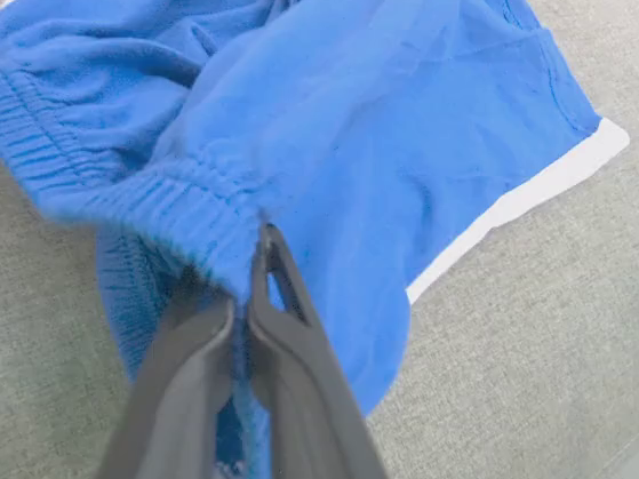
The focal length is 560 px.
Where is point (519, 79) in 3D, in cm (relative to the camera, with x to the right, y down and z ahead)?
(10.1, -8.3, 30.1)

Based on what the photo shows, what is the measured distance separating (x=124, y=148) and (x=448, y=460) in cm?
17.3

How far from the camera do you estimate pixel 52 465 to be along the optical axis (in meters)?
0.160

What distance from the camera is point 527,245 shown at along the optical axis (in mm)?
283

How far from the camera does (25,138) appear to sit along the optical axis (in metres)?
0.144

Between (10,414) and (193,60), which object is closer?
(10,414)

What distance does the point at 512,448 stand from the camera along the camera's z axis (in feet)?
0.835

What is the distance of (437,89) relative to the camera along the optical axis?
264 mm

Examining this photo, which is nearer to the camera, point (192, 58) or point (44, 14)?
point (44, 14)

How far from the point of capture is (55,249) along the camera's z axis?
176 millimetres

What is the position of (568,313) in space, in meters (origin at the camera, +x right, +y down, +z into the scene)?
(0.115, 0.034, 0.287)

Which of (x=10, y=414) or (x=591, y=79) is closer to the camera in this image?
(x=10, y=414)

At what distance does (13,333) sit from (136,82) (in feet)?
0.303

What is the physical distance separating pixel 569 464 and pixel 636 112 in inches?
8.29

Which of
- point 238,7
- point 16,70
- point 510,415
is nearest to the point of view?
point 16,70

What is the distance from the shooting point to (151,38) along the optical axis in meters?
0.201

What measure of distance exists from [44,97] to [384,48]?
0.355ft

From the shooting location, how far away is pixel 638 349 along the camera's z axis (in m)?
0.311

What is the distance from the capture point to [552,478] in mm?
265

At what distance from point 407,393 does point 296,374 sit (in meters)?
0.162

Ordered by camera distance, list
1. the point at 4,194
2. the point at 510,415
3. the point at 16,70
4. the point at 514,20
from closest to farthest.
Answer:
the point at 16,70, the point at 4,194, the point at 510,415, the point at 514,20

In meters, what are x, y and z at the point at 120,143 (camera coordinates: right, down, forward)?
(-0.059, -0.029, 0.157)
